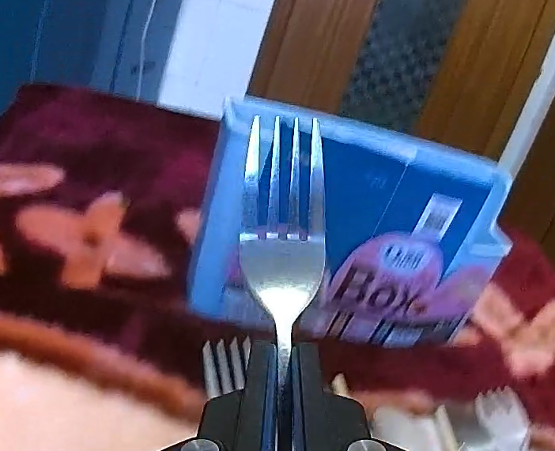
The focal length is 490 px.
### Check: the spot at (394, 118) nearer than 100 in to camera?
Yes.

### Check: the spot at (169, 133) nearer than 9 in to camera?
No.

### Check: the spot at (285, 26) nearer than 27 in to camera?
No.

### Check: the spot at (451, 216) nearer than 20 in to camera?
Yes.

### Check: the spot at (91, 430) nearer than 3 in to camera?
No.

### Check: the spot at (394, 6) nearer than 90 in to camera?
Yes.

